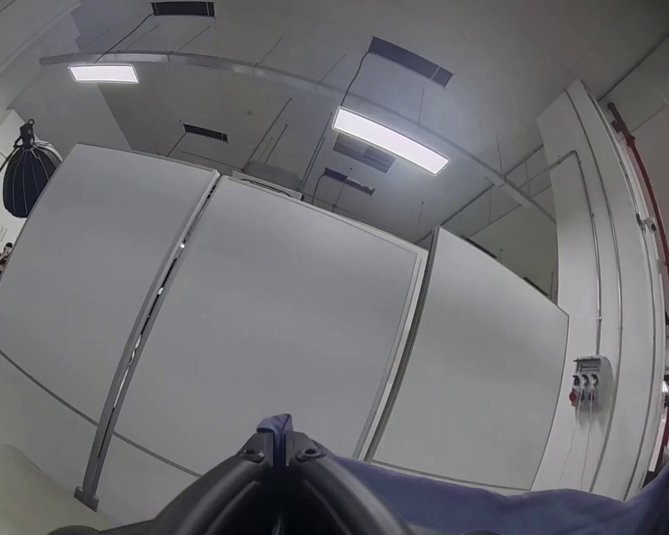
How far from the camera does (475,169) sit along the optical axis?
3772 millimetres

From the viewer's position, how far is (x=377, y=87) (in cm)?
413.0

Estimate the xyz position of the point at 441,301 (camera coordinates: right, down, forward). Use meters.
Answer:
(0.493, 0.139, 1.274)

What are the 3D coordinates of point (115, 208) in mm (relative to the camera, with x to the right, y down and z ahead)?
(-980, -315, 1058)

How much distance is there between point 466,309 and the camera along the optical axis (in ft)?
4.259

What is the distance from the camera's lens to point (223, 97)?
16.811ft

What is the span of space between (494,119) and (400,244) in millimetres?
4157

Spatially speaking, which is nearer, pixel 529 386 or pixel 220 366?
pixel 220 366

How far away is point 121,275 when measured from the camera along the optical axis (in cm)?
97.6

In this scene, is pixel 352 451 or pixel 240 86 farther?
pixel 240 86

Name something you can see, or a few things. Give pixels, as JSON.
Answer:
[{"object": "shirt", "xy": [530, 523]}]

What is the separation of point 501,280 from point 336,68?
4174 mm

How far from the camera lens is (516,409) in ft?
4.020

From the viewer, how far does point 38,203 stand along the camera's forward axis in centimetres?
95.8

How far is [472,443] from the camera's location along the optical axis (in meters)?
1.108

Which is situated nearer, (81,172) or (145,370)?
(145,370)

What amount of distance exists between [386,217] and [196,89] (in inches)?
215.78

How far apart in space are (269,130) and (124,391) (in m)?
6.135
